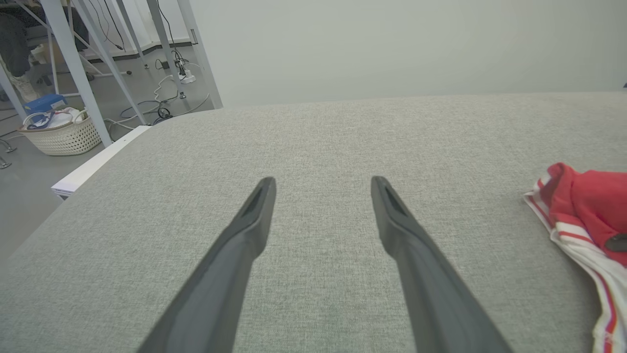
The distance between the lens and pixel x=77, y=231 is 0.234 meters.
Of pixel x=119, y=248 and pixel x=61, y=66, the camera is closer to pixel x=119, y=248.
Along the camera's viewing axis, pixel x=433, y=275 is 0.064 meters out.
